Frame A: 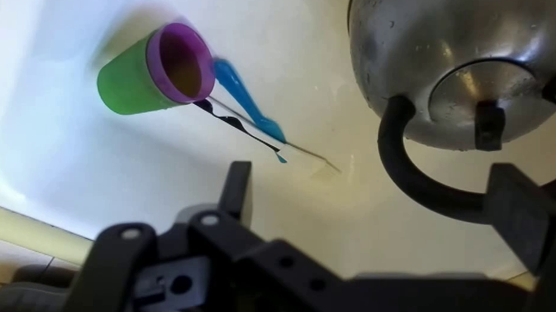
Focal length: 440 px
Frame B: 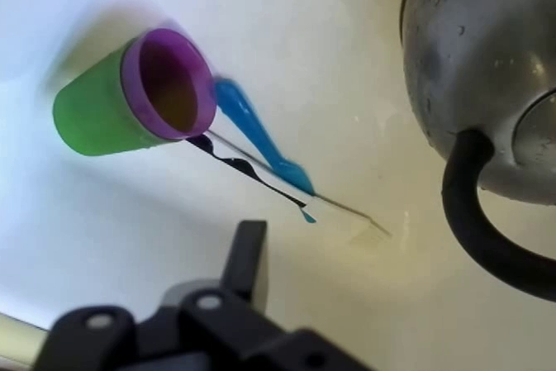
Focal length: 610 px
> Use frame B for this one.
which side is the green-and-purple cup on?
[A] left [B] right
A
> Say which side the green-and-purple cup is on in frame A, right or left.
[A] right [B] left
B
